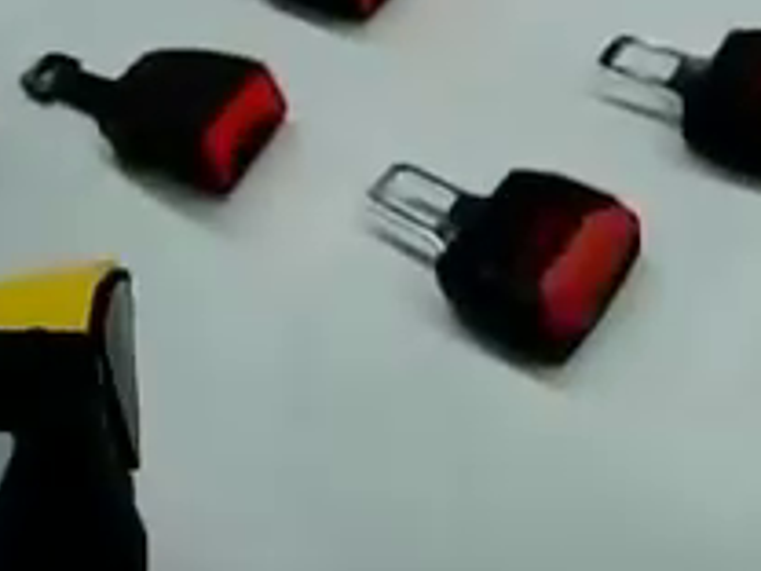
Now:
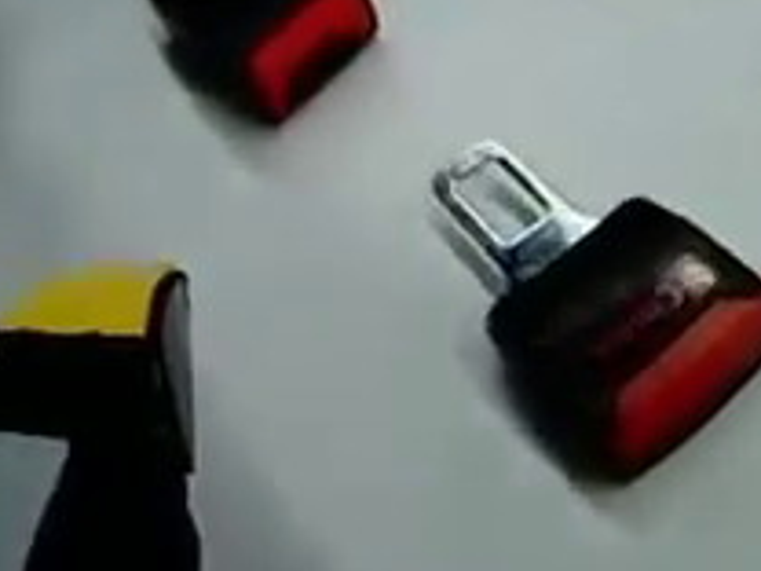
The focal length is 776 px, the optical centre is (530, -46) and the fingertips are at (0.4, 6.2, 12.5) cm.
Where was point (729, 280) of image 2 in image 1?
[597, 204]
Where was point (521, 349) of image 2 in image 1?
[464, 287]
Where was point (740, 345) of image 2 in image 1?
[617, 245]
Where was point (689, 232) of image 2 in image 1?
[560, 181]
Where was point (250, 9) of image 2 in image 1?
[187, 110]
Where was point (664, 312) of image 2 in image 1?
[553, 227]
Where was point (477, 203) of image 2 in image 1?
[403, 197]
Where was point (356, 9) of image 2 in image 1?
[270, 97]
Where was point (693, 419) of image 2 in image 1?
[593, 299]
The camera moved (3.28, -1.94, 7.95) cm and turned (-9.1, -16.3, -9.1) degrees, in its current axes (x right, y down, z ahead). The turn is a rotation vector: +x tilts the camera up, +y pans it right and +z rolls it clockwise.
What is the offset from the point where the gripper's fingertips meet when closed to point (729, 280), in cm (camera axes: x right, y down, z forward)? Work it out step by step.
In image 1: (597, 204)
Lens distortion: too large to triangulate
Depth ≈ 14.3 cm
Right of the camera ≈ 4.0 cm
Down from the camera ≈ 6.6 cm
From the fingertips = (right, down, depth) − fingertips = (4.0, 6.6, 14.3) − (0.4, 6.2, 12.5) = (3.6, 0.4, 1.8) cm
Would closing now pinch that exact spot? no
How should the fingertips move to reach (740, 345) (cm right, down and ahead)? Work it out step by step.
In image 1: (617, 245)
Lens distortion: too large to triangulate
Depth ≈ 13.7 cm
Right of the camera ≈ 4.2 cm
Down from the camera ≈ 7.8 cm
From the fingertips = (right, down, depth) − fingertips = (4.2, 7.8, 13.7) − (0.4, 6.2, 12.5) = (3.8, 1.6, 1.2) cm
Would closing now pinch that exact spot? maybe
